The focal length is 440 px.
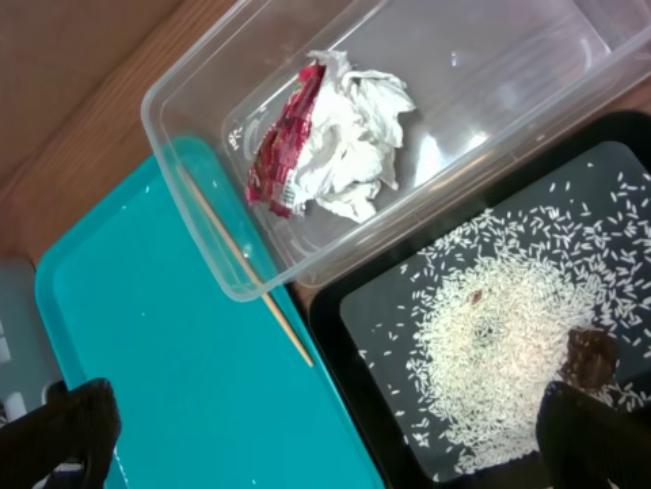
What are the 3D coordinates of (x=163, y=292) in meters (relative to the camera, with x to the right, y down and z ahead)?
(-0.169, 0.050, 0.458)

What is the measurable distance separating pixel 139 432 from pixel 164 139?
0.32 m

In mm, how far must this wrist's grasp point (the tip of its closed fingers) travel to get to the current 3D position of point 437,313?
266

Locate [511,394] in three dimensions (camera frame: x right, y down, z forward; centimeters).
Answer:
(13.6, 11.0, 32.1)

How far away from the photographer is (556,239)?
1.024ft

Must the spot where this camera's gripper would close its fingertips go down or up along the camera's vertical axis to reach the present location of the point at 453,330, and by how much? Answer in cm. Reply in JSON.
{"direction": "down", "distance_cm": 3.2}

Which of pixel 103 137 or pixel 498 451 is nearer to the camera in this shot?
pixel 498 451

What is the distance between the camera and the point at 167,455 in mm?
453

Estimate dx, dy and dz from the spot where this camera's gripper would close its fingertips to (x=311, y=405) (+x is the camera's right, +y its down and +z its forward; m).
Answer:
(-0.012, 0.107, 0.291)

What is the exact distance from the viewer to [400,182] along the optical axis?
1.169 ft

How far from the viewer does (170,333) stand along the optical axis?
45.3 centimetres

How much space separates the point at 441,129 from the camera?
1.136 feet

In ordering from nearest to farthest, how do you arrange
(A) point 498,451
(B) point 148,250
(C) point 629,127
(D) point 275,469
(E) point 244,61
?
(C) point 629,127
(A) point 498,451
(E) point 244,61
(D) point 275,469
(B) point 148,250

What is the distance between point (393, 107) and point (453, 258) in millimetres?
124

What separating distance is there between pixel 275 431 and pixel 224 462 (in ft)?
0.23

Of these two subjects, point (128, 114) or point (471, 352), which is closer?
point (471, 352)

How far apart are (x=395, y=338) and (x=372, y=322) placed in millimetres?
23

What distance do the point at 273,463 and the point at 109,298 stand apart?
0.26 metres

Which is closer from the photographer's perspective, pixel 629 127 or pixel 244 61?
pixel 629 127

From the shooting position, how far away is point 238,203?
408 millimetres

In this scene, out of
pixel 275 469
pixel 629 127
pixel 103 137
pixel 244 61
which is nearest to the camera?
pixel 629 127

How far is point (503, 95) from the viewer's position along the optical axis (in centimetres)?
32.8

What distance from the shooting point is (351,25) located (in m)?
0.38

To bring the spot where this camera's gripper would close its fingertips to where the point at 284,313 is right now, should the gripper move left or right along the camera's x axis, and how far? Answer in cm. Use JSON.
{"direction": "left", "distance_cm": 3.7}

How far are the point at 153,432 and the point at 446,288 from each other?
340 millimetres

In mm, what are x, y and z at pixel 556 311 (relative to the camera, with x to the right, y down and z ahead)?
(164, 48, 310)

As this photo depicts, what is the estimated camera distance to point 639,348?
290 millimetres
